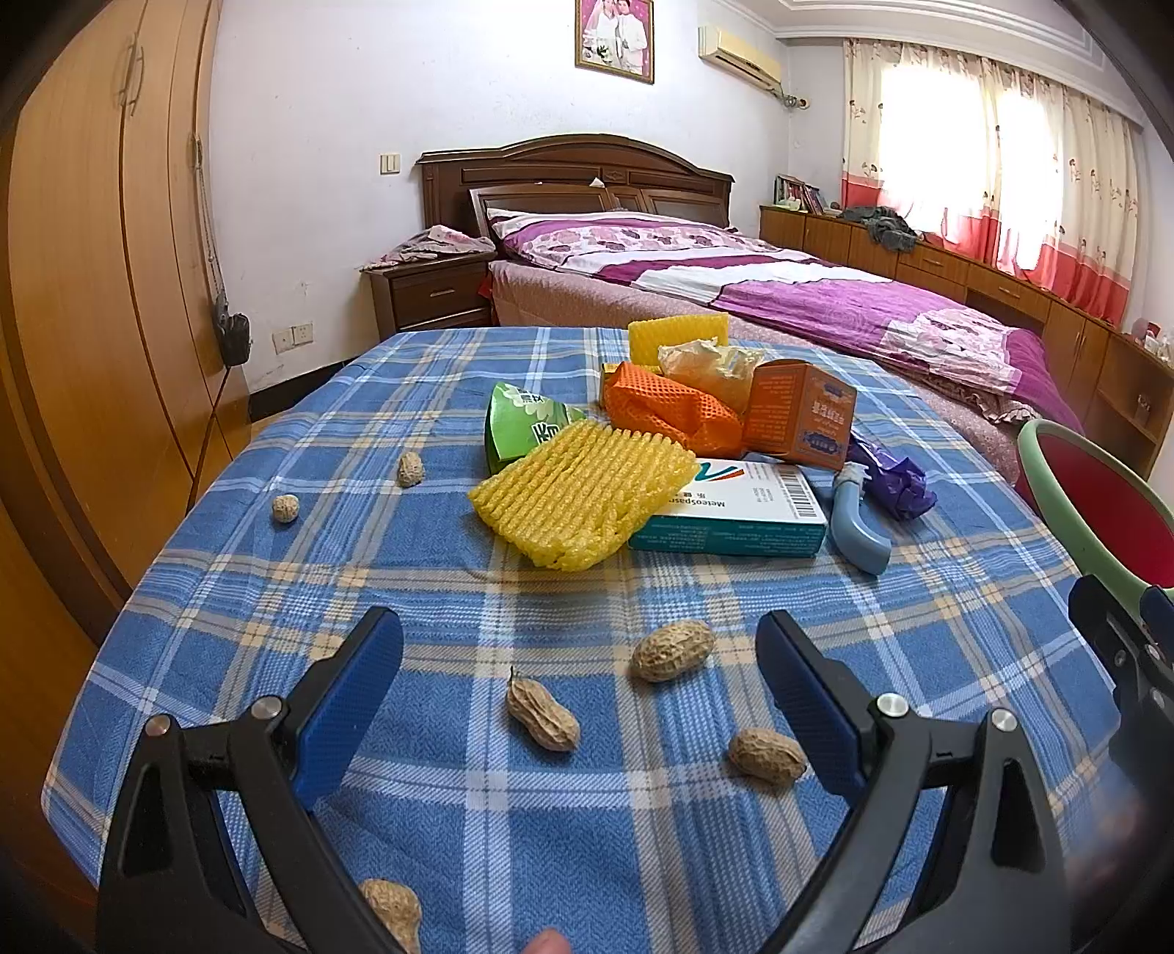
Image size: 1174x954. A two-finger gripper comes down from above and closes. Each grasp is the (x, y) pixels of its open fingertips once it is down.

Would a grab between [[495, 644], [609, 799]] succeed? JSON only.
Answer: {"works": true}

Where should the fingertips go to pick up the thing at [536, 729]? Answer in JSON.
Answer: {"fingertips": [[497, 749], [584, 686]]}

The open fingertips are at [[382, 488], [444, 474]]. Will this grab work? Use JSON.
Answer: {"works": false, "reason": "slips"}

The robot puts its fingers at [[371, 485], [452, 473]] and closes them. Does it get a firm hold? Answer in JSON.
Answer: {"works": false, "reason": "slips"}

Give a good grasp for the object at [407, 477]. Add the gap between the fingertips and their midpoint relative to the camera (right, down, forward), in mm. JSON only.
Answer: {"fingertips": [[382, 478], [441, 464]], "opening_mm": 35, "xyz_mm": [-95, -8, 238]}

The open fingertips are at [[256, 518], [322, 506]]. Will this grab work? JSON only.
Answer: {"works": true}

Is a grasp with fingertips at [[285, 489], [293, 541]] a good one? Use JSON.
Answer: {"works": true}

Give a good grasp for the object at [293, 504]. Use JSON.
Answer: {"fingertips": [[260, 528], [318, 498]]}

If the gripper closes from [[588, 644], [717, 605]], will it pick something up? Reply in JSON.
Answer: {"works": false, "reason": "slips"}

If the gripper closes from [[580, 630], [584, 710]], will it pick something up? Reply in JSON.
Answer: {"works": false, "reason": "misses"}

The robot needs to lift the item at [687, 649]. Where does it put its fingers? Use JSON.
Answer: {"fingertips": [[649, 616], [702, 700]]}

